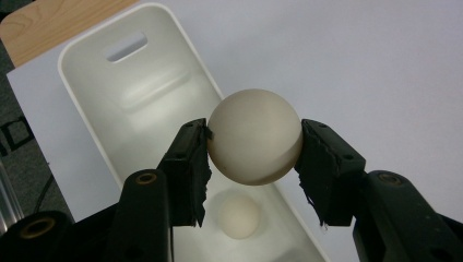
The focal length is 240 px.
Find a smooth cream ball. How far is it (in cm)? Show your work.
Location: (249, 166)
Edges: (212, 137), (301, 137)
Apparent size = 301 - 212 = 89 px
Actual size ≈ 3.6 cm
Distance = focal length * actual size / apparent size = 240 * 3.6 / 89 = 9.7 cm
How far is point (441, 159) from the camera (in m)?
0.253
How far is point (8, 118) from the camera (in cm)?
96.3
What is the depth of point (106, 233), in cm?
6.5
